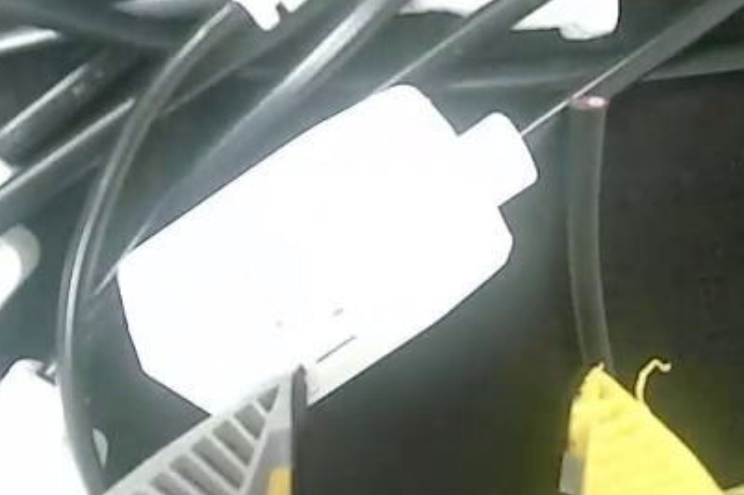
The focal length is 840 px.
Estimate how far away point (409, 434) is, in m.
0.136
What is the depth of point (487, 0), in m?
0.105
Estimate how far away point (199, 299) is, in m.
0.112
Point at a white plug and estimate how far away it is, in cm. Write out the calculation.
Position in the image: (329, 249)
Edges: (149, 373), (515, 130)
Size in pixels = √((515 − 149)² + (373 − 130)²) = 439 px
Real size ≈ 6.0 cm
Depth = focal length × real size / size in pixels = 840 × 6.0 / 439 = 11.5 cm
